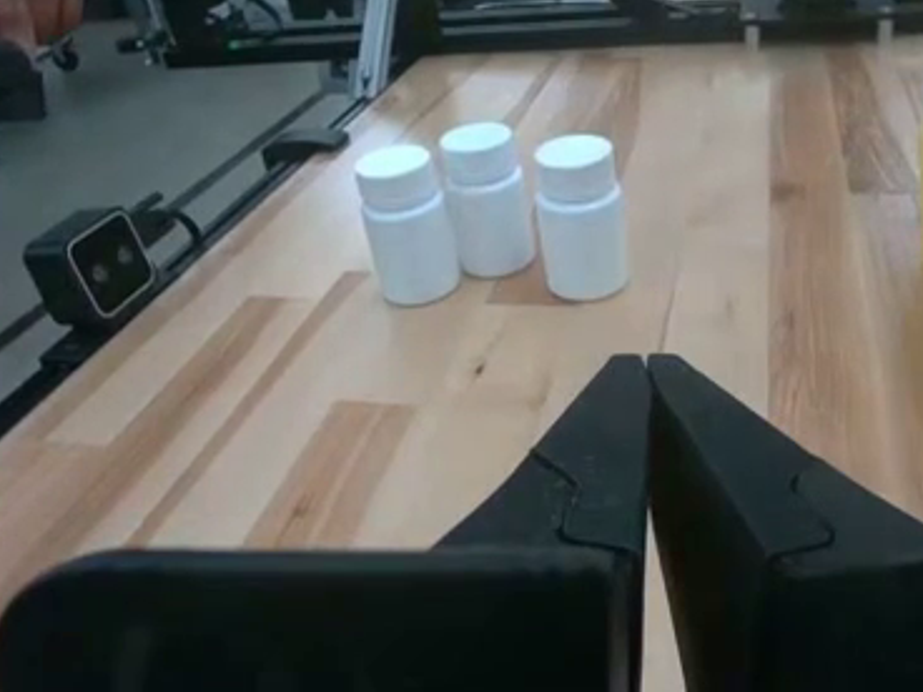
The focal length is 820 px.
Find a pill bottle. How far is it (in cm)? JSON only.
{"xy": [490, 201], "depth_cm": 39.1}
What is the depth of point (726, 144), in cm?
52.8
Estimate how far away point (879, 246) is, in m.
0.401
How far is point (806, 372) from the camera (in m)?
0.328
